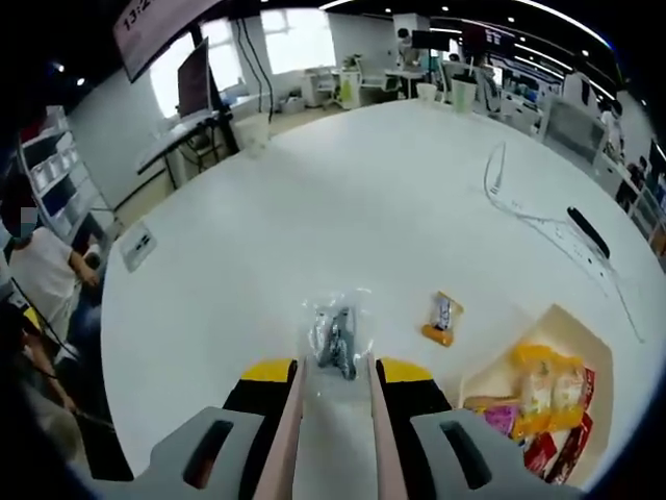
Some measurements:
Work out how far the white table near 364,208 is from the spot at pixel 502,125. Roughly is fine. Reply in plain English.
A straight line from the white table near 364,208 to the spot at pixel 502,125 would be 28 inches long.

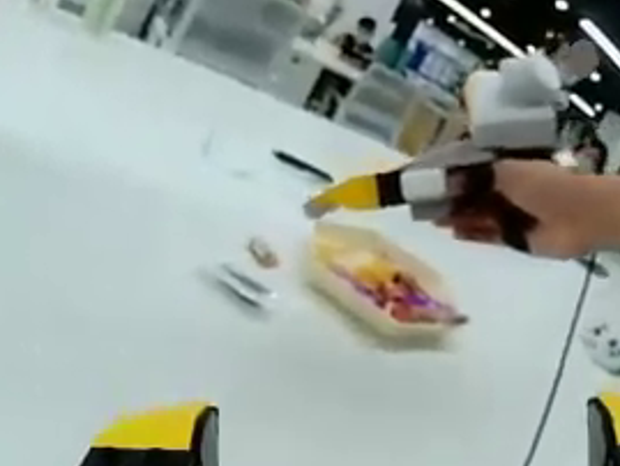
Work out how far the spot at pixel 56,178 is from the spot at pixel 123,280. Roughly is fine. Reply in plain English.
A straight line from the spot at pixel 56,178 to the spot at pixel 123,280 would be 6 inches long.

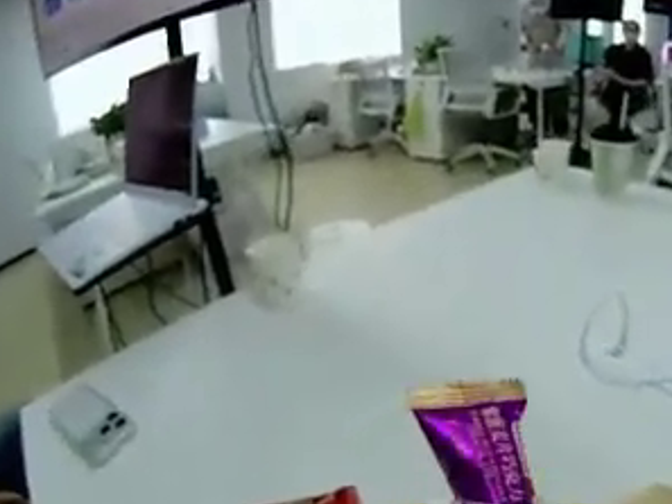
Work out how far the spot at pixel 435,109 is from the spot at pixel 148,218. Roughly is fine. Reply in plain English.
A straight line from the spot at pixel 435,109 to the spot at pixel 148,218 would be 132 inches long.

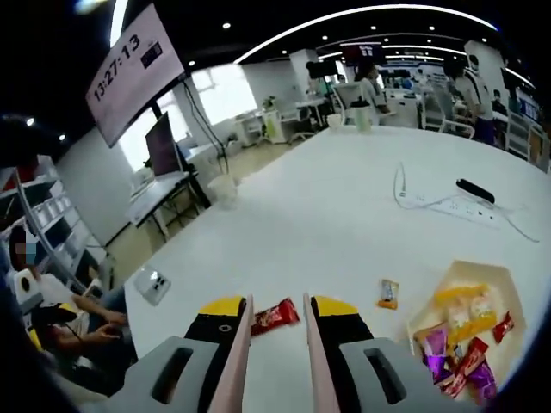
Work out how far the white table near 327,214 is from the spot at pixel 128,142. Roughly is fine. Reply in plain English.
A straight line from the white table near 327,214 to the spot at pixel 128,142 would be 177 inches long.

